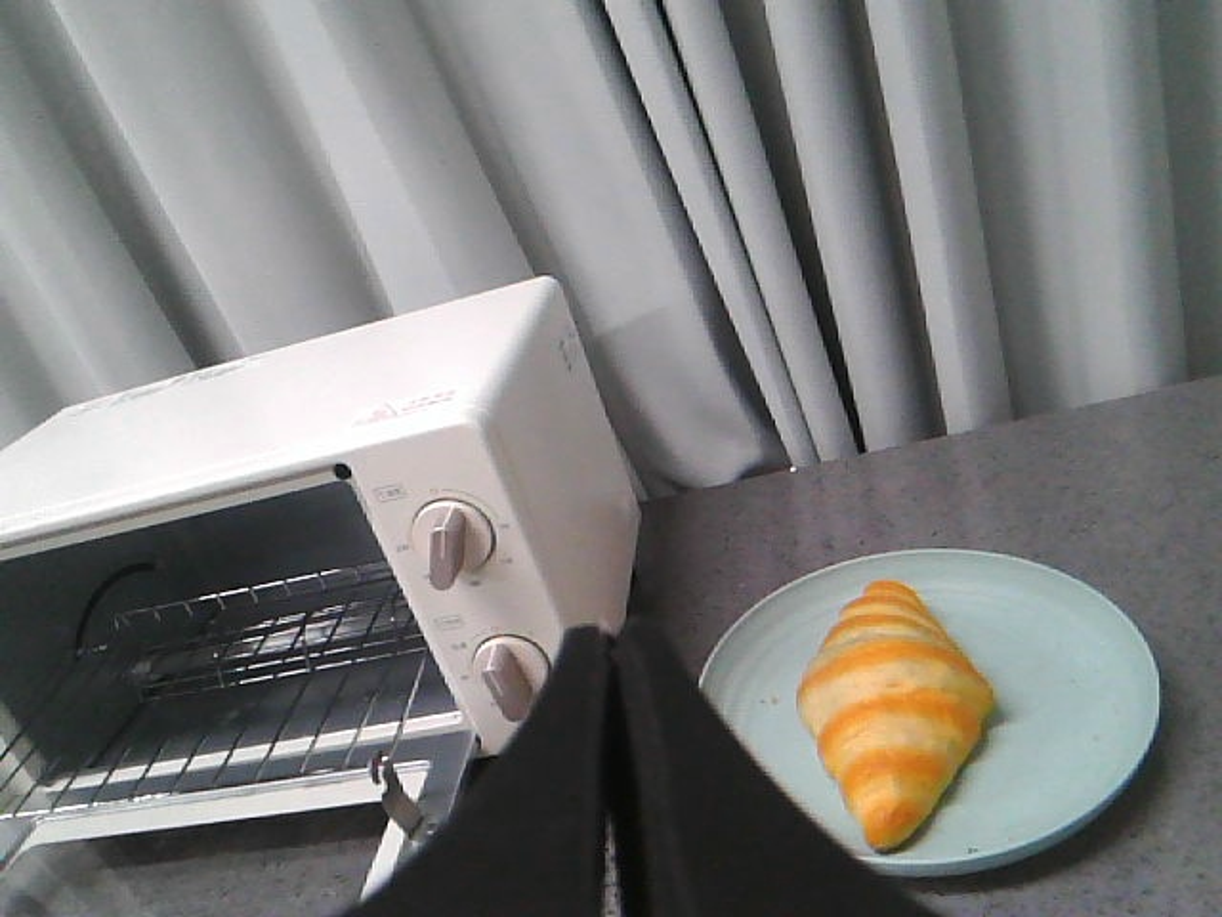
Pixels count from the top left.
Measure how far the plate at pixel (1070,669) and the bread at pixel (896,705) are from each other. I need it in cm.
9.6 centimeters

Tell me the distance from the camera to the bread at pixel (896,705). I need it in cm.
39.0 centimeters

What distance is the oven at pixel (537,440) from the camera at (cm)?
44.3 centimeters

From this photo, how wide is the bread at pixel (896,705) (cm)?
7.7 centimeters

